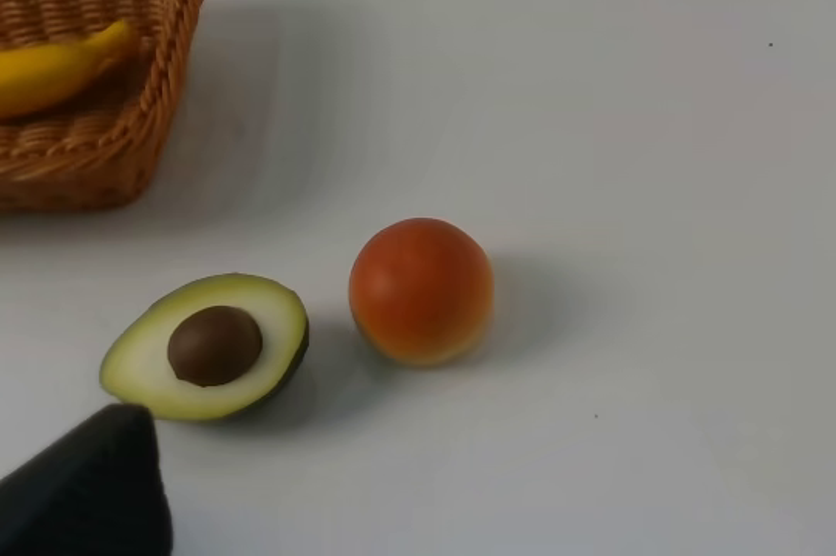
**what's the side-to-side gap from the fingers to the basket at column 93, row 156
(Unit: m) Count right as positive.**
-0.188

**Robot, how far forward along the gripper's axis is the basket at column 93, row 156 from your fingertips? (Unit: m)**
0.311

